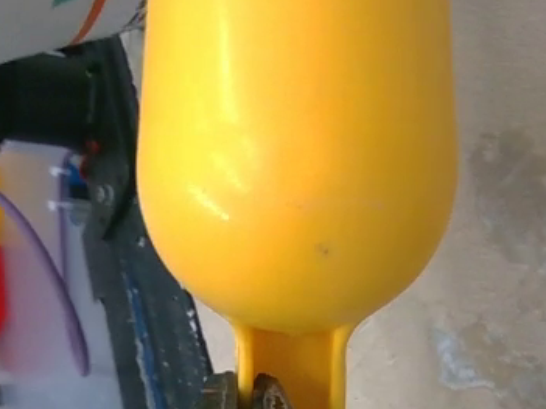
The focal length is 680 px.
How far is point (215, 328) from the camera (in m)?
0.337
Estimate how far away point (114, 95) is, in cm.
45.1
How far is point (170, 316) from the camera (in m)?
0.379
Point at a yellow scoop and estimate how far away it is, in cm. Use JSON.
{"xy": [297, 122], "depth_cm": 10.1}
